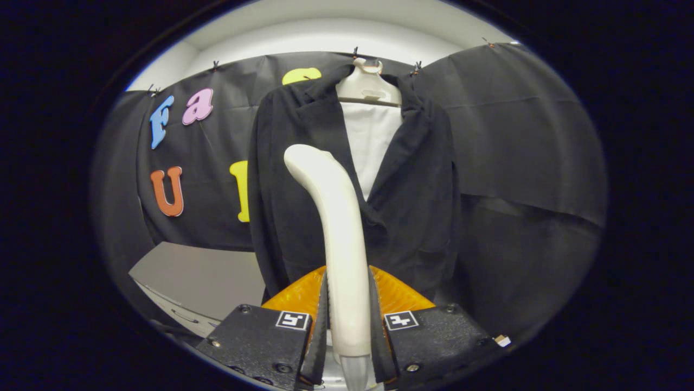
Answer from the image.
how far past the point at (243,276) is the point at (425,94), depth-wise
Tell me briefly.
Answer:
The point at (425,94) is farther by 31.8 centimeters.
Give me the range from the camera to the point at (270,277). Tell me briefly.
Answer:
About 30.5 centimeters.
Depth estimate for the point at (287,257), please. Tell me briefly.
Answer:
Depth: 27.7 centimeters.
